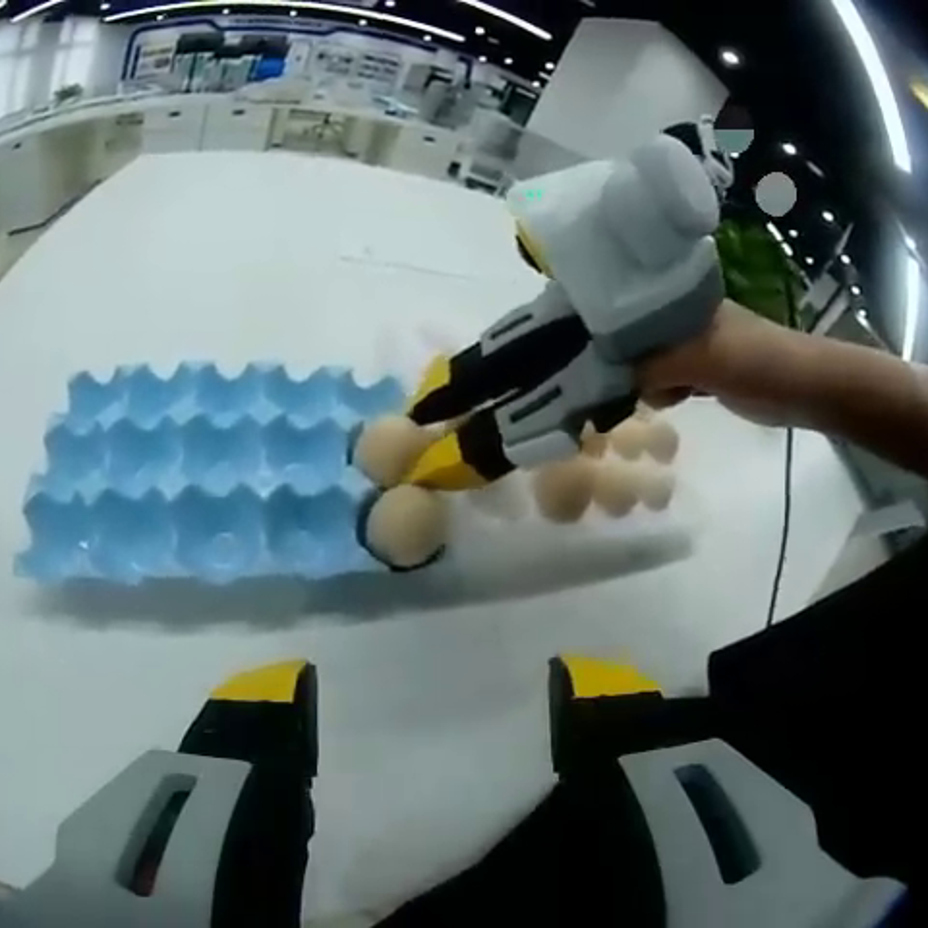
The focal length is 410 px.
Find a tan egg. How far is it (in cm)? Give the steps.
Location: (406, 521)
Endpoints: (366, 526), (447, 526)
Size in the image = 447 - 366 = 81 px
Real size ~ 4.2 cm
Depth = focal length * real size / size in the image = 410 * 4.2 / 81 = 21.3 cm
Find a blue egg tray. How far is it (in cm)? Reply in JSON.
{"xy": [209, 474], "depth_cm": 19.9}
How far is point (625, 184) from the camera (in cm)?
9.6
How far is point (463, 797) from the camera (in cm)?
16.5
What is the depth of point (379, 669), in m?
0.197
